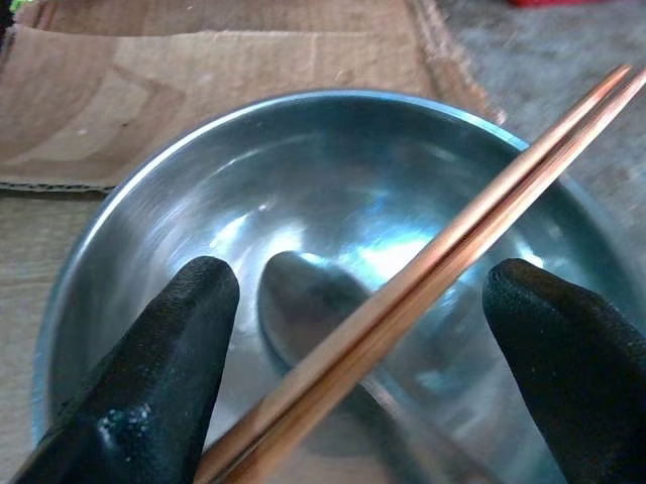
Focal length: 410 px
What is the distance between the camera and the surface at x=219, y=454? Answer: Roughly 8.1 cm.
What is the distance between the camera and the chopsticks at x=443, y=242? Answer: Roughly 11.2 cm.
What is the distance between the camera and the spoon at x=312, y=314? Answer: Roughly 13.6 cm.
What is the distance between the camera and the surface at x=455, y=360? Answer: Roughly 13.8 cm.
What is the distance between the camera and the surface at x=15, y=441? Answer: Roughly 14.6 cm.
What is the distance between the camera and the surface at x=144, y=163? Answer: Roughly 13.2 cm.
